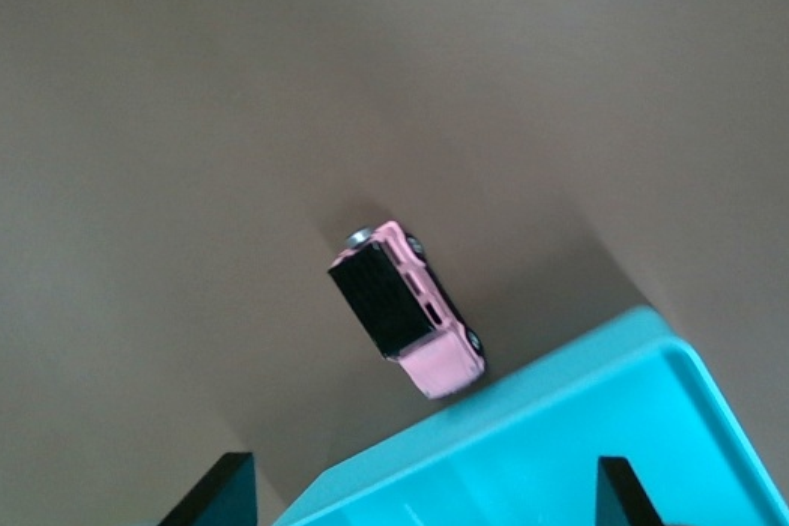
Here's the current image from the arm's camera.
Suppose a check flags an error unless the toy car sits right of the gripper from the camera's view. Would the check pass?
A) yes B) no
B)

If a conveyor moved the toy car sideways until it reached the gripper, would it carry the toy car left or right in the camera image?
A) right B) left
A)

